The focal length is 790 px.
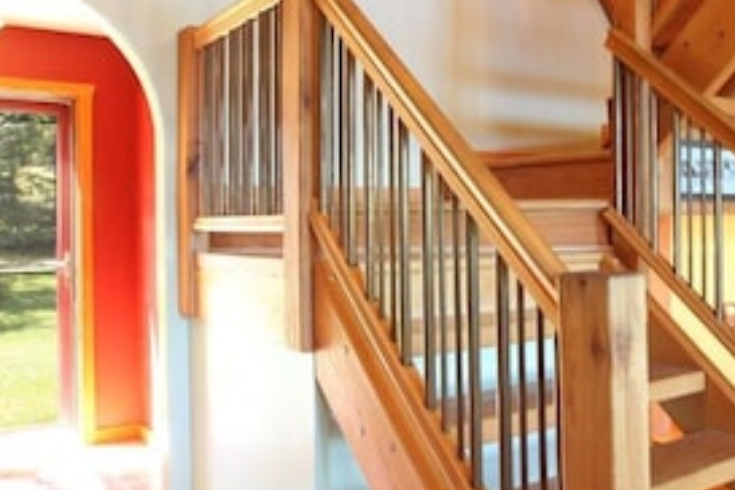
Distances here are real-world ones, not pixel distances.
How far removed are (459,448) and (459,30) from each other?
2.76 metres

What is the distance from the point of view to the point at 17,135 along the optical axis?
682 cm

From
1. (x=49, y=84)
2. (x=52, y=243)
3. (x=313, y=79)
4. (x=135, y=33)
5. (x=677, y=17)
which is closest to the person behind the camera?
(x=313, y=79)

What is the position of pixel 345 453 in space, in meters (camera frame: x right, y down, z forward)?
(-0.04, 0.63, 2.51)

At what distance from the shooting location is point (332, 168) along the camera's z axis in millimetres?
2383

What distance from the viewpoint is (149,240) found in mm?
5099

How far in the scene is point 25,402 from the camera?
6.16 metres

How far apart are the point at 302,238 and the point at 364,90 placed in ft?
1.62

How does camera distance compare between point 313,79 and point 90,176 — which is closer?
point 313,79

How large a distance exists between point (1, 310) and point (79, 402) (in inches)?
69.7

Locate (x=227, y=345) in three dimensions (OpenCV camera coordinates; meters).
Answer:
(-0.48, 0.37, 3.14)

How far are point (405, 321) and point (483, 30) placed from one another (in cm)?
260

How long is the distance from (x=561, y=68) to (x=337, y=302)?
2.70m

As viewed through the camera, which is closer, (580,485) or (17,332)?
(580,485)

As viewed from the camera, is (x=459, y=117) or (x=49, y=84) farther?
(x=49, y=84)

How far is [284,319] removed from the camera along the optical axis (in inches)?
101

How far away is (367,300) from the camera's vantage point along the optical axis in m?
2.16

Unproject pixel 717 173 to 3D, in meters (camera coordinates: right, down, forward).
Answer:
(1.17, -0.24, 2.46)

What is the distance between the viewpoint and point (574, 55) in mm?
4444

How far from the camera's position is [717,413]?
7.56ft

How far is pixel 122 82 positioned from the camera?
5328 mm

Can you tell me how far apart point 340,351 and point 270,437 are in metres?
0.65

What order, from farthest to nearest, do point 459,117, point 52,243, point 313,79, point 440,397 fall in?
point 52,243
point 459,117
point 313,79
point 440,397
